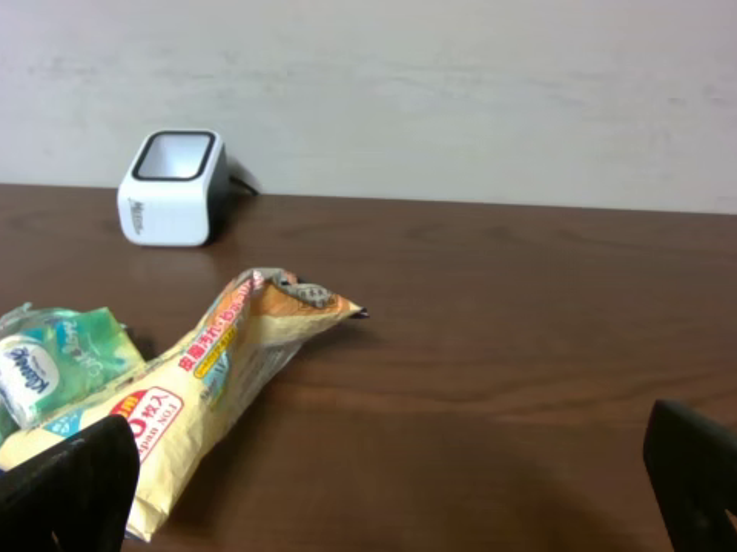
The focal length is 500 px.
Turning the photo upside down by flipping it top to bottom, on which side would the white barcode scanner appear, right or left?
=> left
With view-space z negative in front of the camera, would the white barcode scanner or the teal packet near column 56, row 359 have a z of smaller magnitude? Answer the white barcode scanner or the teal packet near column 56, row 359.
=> the teal packet
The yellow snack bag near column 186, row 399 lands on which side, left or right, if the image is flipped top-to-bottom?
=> left
